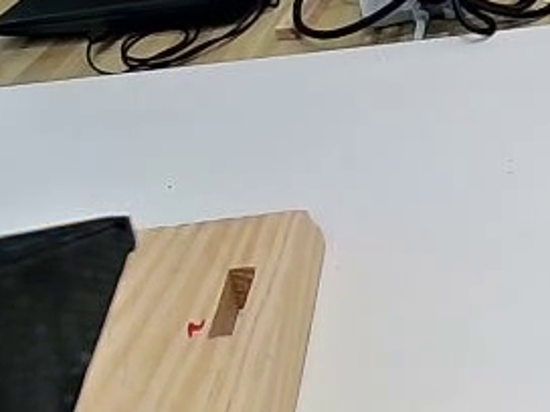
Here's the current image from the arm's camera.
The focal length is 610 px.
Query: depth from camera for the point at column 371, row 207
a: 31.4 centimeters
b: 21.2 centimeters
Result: a
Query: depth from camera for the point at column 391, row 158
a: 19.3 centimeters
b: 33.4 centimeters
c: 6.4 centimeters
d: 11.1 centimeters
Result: b
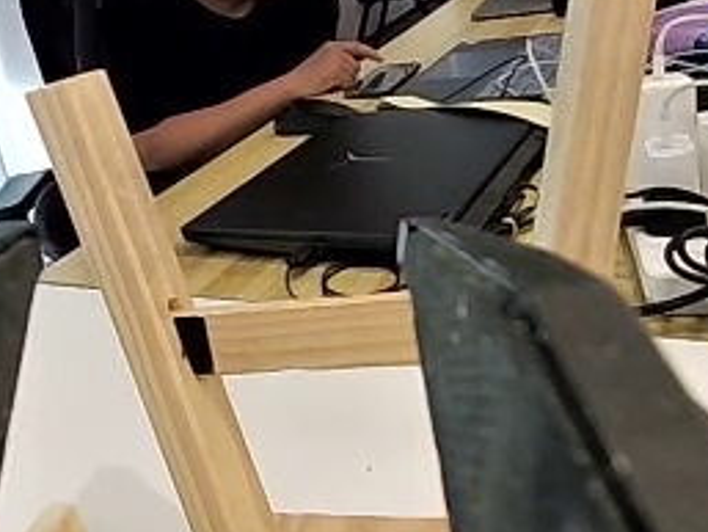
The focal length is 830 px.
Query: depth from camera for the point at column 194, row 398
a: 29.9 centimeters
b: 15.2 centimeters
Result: a
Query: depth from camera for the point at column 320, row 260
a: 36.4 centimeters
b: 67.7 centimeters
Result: b
